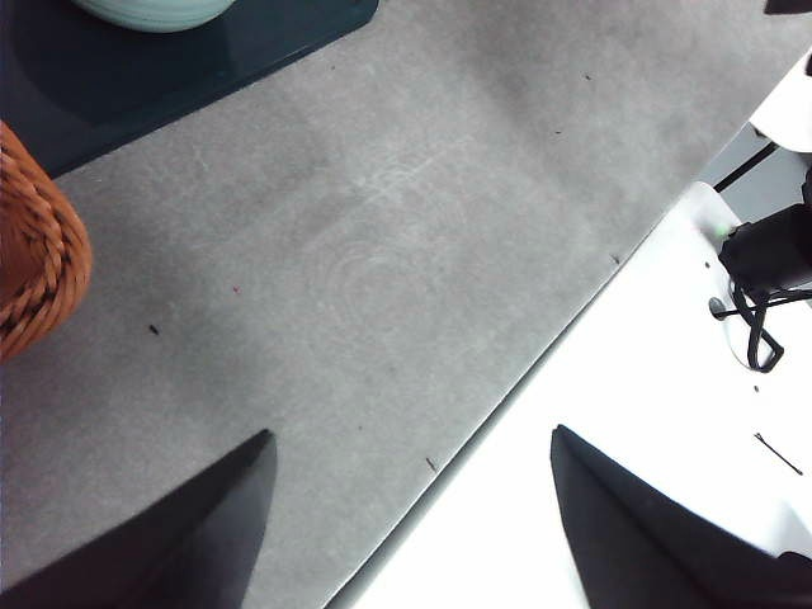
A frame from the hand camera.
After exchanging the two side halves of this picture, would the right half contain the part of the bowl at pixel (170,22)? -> Yes
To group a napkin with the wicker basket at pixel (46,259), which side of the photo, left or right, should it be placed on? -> Left
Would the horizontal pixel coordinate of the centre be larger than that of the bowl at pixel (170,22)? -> Yes
